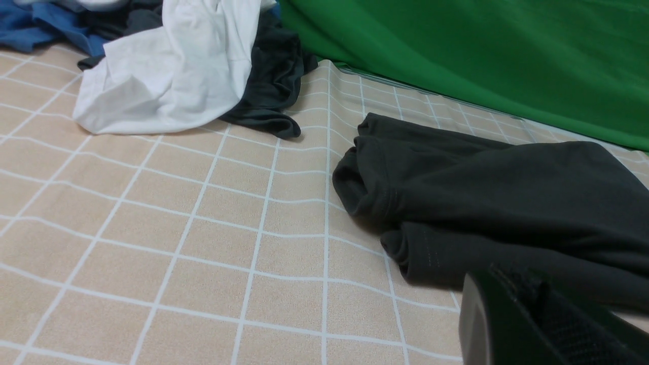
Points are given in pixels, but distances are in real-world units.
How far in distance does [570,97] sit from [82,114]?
2.057 ft

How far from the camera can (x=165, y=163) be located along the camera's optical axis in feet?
1.172

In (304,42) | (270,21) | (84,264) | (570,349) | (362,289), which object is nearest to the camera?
(570,349)

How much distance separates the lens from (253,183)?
366 millimetres

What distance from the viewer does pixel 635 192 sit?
450 mm

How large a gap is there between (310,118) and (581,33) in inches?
16.35

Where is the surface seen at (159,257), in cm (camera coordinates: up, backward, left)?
(-4.2, -28.1, 10.2)

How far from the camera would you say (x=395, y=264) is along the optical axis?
33.2 cm

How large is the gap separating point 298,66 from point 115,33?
19.9 cm

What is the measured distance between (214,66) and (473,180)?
0.256 metres

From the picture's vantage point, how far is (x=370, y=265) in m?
0.325

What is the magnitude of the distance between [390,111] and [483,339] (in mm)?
479

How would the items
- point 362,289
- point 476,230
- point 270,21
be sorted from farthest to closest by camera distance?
point 270,21 → point 476,230 → point 362,289

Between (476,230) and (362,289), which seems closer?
(362,289)

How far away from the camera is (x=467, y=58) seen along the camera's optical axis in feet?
2.097

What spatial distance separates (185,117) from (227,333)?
21.6 centimetres

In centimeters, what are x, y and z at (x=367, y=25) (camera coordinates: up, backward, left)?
(21.8, -61.6, -5.6)

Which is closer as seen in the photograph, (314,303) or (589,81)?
(314,303)

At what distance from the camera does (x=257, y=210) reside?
1.121ft

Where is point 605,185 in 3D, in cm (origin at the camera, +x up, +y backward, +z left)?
(0.2, -45.0, -27.3)

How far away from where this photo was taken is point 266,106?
46.3 centimetres

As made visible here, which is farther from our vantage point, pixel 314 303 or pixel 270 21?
pixel 270 21

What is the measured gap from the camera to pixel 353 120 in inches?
20.24
